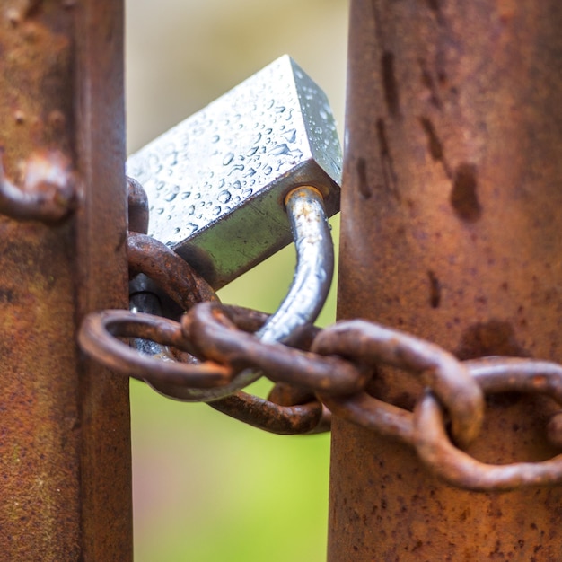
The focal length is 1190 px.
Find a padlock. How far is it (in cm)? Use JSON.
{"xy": [249, 196], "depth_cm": 23.8}
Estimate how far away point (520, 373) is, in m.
0.191
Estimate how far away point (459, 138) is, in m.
0.199
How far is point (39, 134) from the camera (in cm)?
20.0
